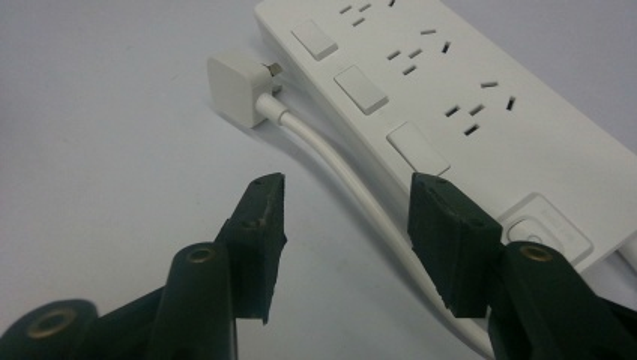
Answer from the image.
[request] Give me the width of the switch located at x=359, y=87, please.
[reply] 1.3 cm
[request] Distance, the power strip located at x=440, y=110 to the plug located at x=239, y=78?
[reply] 10.2 cm
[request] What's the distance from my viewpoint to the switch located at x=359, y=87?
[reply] 16.6 cm
